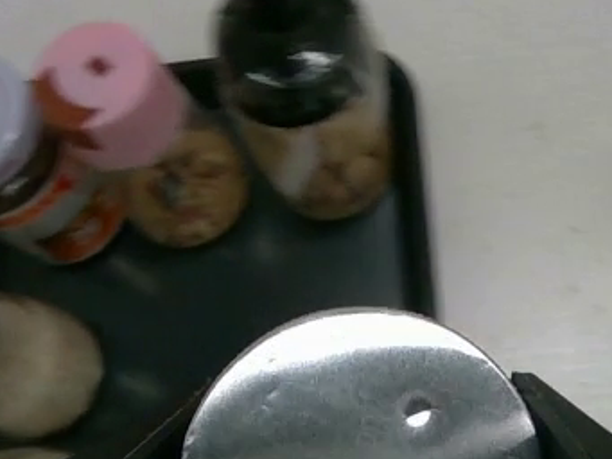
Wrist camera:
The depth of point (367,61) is 27.1 centimetres.
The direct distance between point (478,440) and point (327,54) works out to 18.0 centimetres.
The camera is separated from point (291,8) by 24.6 centimetres.
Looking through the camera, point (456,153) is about 35.5 centimetres away.
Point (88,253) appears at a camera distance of 36.3 centimetres.
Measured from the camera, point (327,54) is 25.7 centimetres away.
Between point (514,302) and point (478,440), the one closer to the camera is point (478,440).
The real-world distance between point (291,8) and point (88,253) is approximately 17.7 centimetres.
